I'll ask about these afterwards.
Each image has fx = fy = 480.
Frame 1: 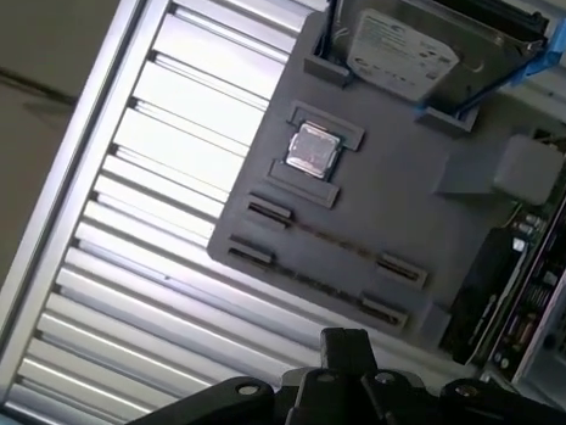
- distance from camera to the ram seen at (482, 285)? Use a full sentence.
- The camera depth at the ram seen at (482, 285) is 31 centimetres.
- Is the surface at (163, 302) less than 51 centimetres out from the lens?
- yes
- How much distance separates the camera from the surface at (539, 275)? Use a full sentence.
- Seen from the camera, the surface at (539, 275) lies at a depth of 35 centimetres.
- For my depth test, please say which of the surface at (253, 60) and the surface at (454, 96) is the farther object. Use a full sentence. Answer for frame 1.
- Of the pair the surface at (253, 60) and the surface at (454, 96), the one farther out is the surface at (253, 60).
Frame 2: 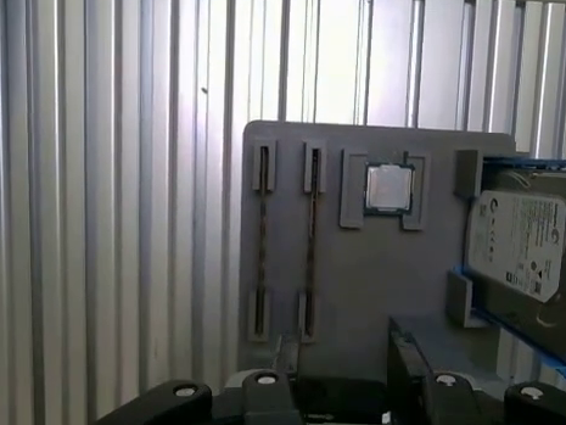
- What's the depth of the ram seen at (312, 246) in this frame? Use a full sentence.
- Relative to the camera, the ram seen at (312, 246) sits at a depth of 36 centimetres.
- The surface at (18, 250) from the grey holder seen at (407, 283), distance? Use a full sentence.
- The estimated distance from the grey holder seen at (407, 283) to the surface at (18, 250) is 29 centimetres.
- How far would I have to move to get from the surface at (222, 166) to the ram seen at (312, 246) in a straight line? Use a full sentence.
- distance from the surface at (222, 166) to the ram seen at (312, 246) is roughly 9 centimetres
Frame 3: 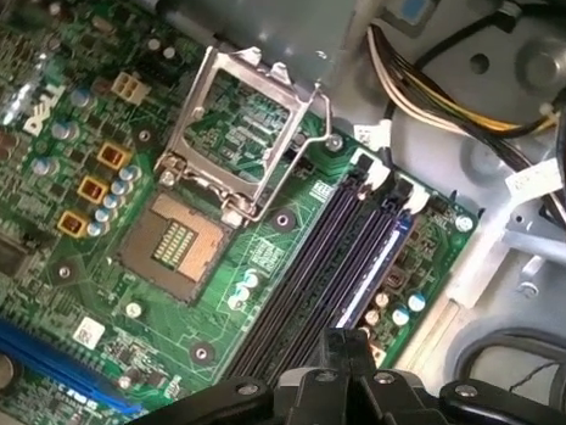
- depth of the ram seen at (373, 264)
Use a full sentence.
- Looking through the camera, the ram seen at (373, 264) is about 22 centimetres away.
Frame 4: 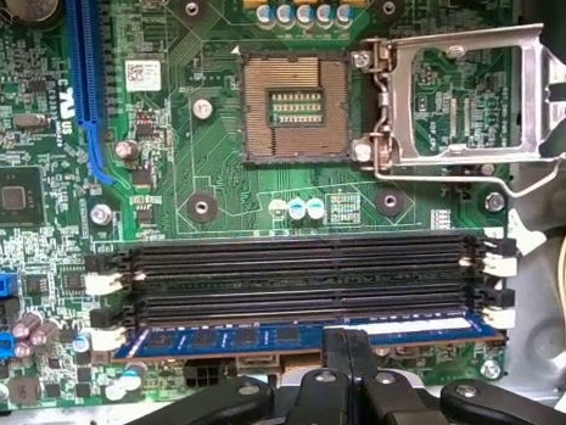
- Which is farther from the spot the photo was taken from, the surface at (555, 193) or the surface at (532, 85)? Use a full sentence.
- Seen from the camera, of the surface at (555, 193) and the surface at (532, 85) the further one is the surface at (555, 193).
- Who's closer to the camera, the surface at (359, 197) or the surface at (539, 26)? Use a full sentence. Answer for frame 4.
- Of the surface at (359, 197) and the surface at (539, 26), the lower depth value goes to the surface at (539, 26).
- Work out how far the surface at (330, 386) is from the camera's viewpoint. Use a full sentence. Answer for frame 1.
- From the lens, the surface at (330, 386) is about 12 centimetres away.
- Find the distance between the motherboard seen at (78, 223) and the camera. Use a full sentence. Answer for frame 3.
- Measured from the camera, the motherboard seen at (78, 223) is 23 centimetres away.
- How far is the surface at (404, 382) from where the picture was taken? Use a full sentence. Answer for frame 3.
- The image puts the surface at (404, 382) at a depth of 12 centimetres.
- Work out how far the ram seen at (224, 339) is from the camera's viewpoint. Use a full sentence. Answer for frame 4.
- Relative to the camera, the ram seen at (224, 339) sits at a depth of 18 centimetres.
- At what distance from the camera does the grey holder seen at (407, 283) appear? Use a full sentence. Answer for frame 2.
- Relative to the camera, the grey holder seen at (407, 283) sits at a depth of 37 centimetres.
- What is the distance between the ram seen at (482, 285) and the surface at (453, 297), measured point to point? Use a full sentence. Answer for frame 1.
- The ram seen at (482, 285) and the surface at (453, 297) are 6 centimetres apart.
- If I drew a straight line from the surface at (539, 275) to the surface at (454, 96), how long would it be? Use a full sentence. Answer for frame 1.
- The surface at (454, 96) lies at a distance from the surface at (539, 275) of about 15 centimetres.
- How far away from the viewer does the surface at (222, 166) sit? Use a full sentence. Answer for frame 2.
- From the lens, the surface at (222, 166) is about 36 centimetres away.
